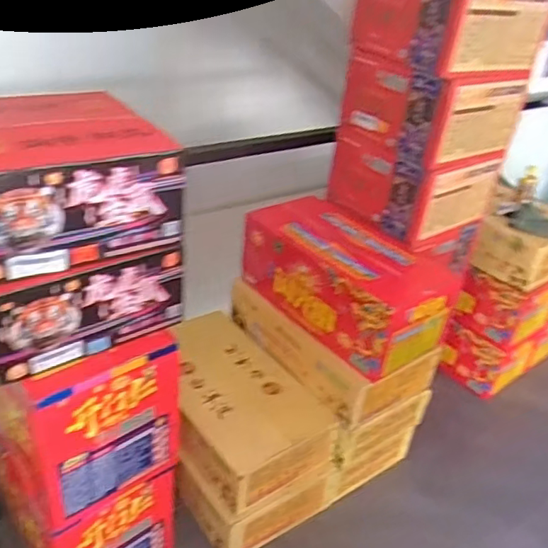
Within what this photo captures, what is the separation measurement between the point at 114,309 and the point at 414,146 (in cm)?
91.4

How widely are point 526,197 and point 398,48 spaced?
81.2cm

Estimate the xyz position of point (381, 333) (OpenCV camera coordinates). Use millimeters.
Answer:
(272, 150, 1422)

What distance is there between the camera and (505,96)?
147.7 cm

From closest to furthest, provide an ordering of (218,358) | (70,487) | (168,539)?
(70,487) < (168,539) < (218,358)

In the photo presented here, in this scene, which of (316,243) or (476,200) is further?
(476,200)

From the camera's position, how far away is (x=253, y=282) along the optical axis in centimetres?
175.6

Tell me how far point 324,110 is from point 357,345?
5.410 feet

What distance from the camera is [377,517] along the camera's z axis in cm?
161.6

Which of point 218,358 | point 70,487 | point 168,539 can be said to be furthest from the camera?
point 218,358

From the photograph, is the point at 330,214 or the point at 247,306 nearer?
the point at 330,214

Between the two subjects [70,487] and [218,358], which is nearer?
[70,487]

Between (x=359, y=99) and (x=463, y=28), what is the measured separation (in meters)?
0.37

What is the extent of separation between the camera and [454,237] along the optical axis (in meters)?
1.78

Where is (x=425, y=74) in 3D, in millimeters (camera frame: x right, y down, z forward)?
(378, -499, 1405)

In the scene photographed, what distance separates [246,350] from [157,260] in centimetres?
74.8

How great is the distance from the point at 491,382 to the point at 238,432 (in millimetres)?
1098

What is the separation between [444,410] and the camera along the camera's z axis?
203.5cm

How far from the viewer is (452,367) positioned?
219.4 centimetres

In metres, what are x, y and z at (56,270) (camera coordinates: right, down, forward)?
(-0.364, -0.007, 0.943)

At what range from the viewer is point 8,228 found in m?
0.86

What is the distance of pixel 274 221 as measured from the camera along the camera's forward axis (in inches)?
64.45

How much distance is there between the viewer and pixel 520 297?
188.4 centimetres
